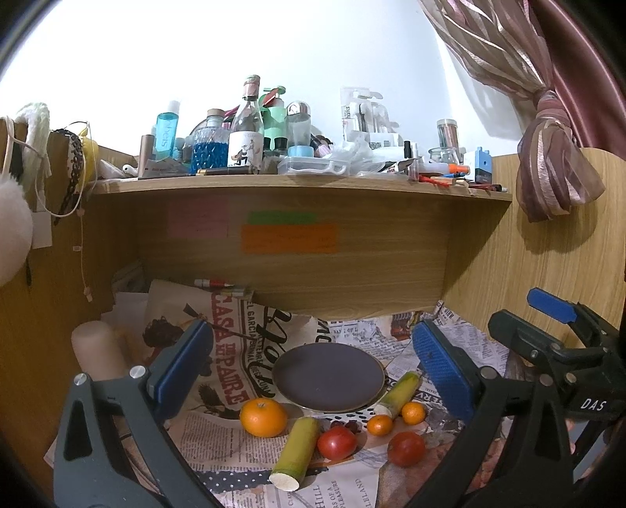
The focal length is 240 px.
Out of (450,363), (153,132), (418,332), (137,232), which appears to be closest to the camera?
(450,363)

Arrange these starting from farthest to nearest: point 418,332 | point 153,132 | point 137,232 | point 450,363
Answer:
point 137,232 > point 153,132 > point 418,332 > point 450,363

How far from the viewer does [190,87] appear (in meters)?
0.42

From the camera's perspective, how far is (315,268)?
1.765 ft

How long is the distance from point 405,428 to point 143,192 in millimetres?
500

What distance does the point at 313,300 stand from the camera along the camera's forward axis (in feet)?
1.81

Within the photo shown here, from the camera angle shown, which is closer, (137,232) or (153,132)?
(153,132)

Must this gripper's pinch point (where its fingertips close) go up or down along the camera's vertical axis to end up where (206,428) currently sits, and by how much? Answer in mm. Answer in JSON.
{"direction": "down", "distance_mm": 210}

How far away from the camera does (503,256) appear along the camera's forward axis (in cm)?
38.0

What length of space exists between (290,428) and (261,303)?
0.995 ft

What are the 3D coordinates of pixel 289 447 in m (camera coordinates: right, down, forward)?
(-0.027, 0.229, 0.212)

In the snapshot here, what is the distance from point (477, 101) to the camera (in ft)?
1.38

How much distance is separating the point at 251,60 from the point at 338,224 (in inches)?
18.21

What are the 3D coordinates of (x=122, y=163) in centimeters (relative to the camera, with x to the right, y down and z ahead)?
(-40.8, -18.9, 36.9)

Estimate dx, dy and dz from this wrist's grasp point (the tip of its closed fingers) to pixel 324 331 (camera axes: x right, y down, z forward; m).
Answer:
(0.026, 0.148, 0.399)

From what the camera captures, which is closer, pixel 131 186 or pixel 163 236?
pixel 131 186

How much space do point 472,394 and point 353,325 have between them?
0.53m

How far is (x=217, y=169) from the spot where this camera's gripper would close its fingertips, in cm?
23.4

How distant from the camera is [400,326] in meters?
0.58

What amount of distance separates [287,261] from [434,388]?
39.7 cm

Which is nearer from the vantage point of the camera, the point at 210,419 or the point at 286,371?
the point at 210,419

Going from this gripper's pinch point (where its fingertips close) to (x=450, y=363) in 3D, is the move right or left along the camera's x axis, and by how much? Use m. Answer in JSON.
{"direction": "right", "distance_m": 0.052}

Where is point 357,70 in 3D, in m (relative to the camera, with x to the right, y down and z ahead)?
(0.114, -0.463, 0.477)

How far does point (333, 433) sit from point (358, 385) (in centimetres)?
14.5

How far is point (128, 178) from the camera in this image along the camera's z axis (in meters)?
0.28

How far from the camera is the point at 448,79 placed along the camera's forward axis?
502 mm

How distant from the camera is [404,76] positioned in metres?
0.49
